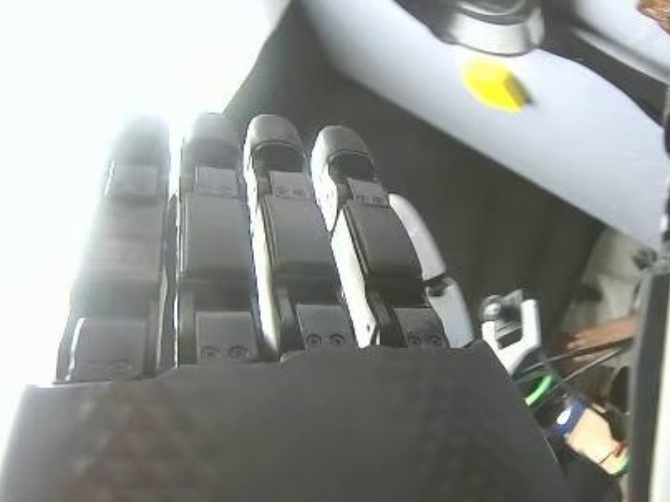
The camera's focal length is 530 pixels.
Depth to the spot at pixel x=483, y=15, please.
0.382 meters.
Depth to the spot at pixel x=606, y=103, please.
0.410 meters.
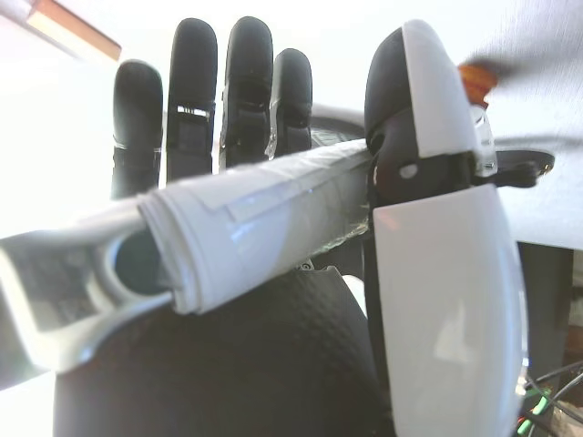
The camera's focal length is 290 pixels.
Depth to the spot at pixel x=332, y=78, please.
0.224 meters.
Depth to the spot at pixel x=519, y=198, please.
0.358 meters.
